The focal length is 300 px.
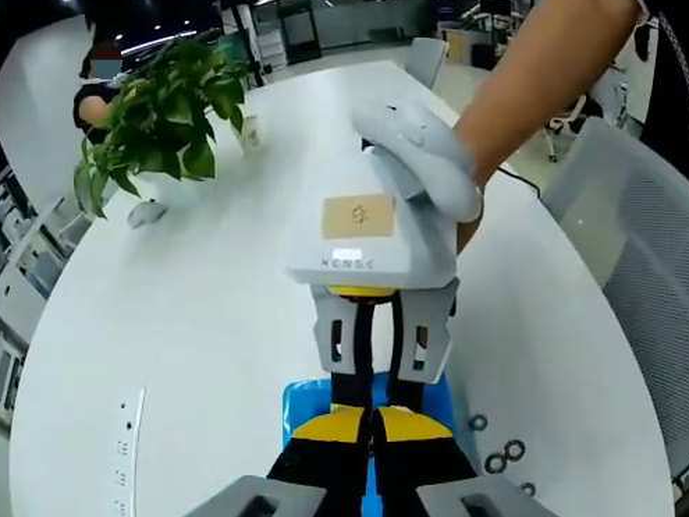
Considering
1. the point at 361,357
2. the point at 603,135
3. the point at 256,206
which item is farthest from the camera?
the point at 256,206

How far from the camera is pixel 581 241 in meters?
0.333

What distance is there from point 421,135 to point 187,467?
335mm

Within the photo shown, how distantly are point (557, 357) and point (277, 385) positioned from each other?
275 millimetres

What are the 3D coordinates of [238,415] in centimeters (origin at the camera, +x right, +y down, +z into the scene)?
(-10.7, 15.2, 24.6)

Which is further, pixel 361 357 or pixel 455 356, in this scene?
pixel 455 356

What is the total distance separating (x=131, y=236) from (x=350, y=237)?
2.243 feet

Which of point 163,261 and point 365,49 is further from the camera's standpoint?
point 365,49

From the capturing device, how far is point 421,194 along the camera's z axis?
0.101 metres

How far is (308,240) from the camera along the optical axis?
0.104 metres

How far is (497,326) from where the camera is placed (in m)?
0.255

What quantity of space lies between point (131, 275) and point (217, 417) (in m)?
0.366

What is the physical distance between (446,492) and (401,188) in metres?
0.094

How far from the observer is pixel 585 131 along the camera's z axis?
27.4 cm

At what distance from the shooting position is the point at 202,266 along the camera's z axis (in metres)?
0.411

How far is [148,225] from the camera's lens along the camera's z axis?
567 millimetres

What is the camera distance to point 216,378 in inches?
10.98

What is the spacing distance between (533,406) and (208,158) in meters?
0.558

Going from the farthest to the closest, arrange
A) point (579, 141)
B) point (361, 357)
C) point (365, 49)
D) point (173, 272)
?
point (365, 49) > point (173, 272) > point (579, 141) > point (361, 357)

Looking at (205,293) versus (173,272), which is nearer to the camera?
(205,293)

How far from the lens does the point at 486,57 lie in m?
3.640

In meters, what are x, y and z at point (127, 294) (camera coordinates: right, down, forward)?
(-0.388, 0.056, 0.415)

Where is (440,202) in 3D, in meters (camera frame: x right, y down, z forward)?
(0.033, -0.019, 0.096)
